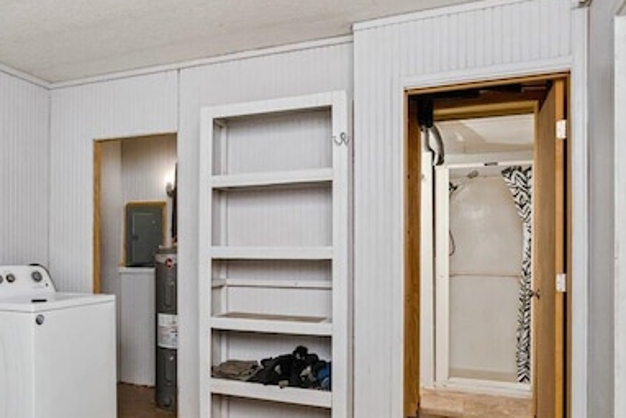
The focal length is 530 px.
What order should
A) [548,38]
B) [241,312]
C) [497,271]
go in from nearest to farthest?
[548,38] < [241,312] < [497,271]

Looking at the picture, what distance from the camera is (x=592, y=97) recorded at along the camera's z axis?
2616 mm

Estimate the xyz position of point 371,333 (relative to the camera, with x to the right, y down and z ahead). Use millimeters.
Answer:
(310, 689, 2926)

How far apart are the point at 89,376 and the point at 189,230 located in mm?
1120

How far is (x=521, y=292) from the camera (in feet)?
17.1

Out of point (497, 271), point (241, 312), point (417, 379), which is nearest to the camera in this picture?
point (241, 312)

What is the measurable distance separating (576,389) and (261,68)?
2.49m

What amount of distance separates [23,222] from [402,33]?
9.02 ft

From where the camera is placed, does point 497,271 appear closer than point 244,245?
No

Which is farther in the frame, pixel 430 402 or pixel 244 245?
pixel 430 402

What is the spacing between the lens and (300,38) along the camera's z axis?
3302 millimetres

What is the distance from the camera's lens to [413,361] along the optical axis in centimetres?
399

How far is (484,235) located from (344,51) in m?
2.82

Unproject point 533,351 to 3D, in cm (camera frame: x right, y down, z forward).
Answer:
(165, 110, 422)

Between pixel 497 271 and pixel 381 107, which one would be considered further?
pixel 497 271

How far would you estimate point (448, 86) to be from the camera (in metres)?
2.97

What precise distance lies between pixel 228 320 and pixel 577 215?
185 cm

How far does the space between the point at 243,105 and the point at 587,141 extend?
68.0 inches

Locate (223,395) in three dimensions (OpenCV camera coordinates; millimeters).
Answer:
(-573, 1198, 3251)

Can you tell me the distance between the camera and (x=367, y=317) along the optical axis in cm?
294

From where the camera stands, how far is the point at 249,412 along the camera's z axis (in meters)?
3.28

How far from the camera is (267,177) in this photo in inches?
118

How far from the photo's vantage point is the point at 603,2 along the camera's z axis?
8.11ft
